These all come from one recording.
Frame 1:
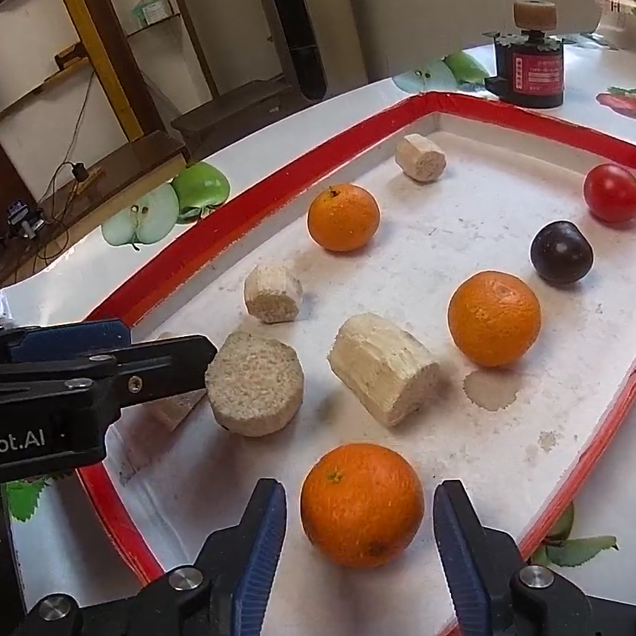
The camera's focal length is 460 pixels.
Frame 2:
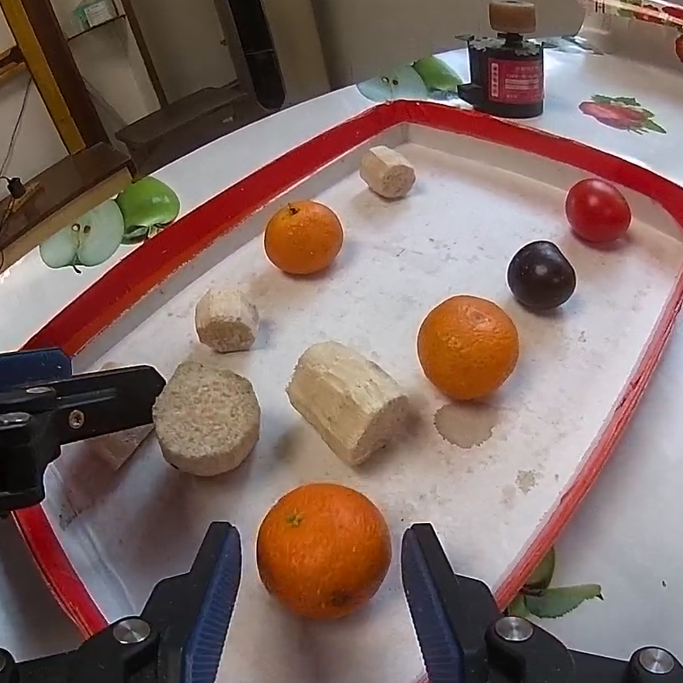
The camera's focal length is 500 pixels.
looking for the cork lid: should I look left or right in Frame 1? right
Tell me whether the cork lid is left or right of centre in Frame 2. right
